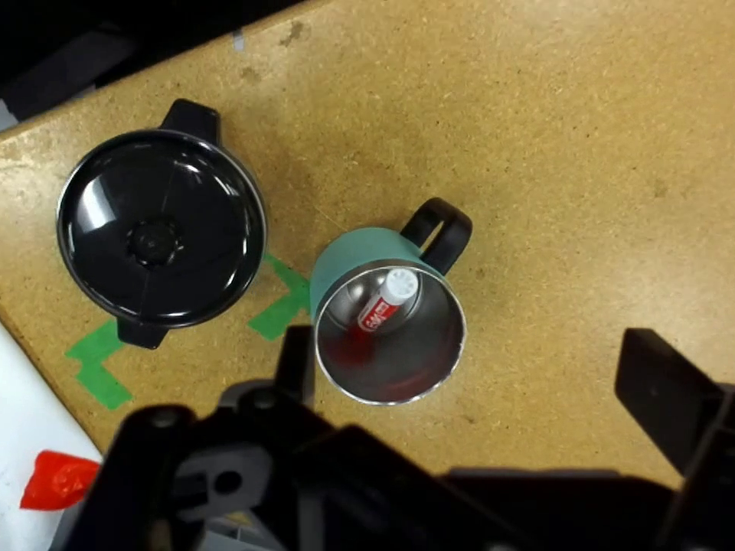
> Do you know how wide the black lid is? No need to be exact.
~117 mm
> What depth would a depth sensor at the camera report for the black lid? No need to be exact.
~318 mm
